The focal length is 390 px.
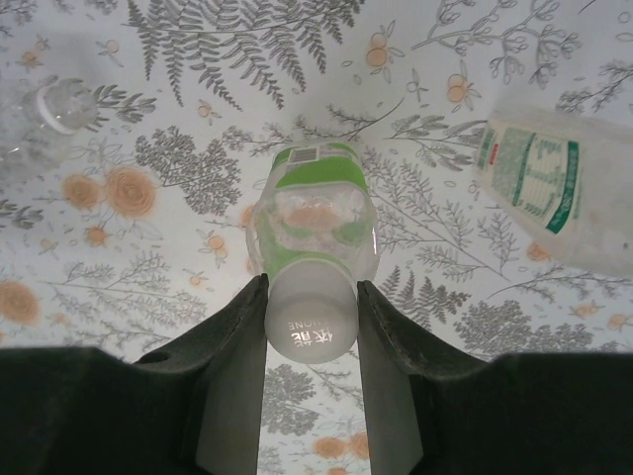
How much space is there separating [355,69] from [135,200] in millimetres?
196

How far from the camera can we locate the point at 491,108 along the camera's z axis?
259mm

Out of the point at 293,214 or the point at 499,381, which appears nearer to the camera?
the point at 499,381

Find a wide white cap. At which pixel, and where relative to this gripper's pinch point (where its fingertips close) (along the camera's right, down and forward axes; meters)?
(310,317), offset (-0.001, 0.007, -0.022)

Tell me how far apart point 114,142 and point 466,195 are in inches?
10.46

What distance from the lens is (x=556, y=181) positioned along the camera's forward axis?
172 mm

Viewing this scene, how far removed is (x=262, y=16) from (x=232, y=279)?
0.651ft

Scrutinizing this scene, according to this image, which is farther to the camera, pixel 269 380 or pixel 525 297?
pixel 269 380

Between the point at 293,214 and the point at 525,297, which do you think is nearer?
the point at 293,214

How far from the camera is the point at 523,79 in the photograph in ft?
0.821

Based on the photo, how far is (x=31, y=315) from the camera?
36.4 cm

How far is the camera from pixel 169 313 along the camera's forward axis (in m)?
0.348

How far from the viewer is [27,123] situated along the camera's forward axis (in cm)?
29.2

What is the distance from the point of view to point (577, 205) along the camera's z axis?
0.158 meters

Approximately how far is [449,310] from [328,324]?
0.221 meters

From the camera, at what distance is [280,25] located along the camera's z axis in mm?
252

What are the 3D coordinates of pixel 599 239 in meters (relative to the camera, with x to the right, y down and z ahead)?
(0.108, 0.002, 0.148)

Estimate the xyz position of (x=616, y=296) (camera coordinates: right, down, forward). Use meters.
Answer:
(0.234, 0.047, 0.302)
